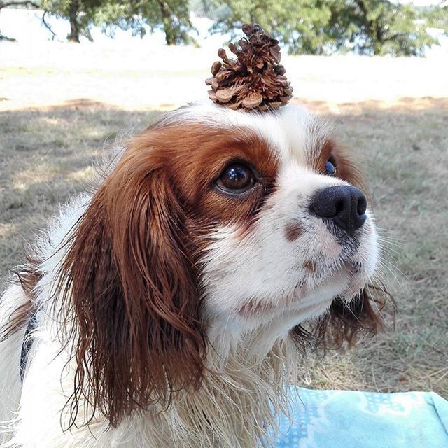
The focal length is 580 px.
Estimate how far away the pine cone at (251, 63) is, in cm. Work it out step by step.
Edges: (248, 23), (248, 111)
Physical size ≈ 4.8 cm
Apparent size = 111 − 23 = 88 px
Depth = focal length × physical size ÷ apparent size = 580 × 4.8 ÷ 88 = 31.6 cm
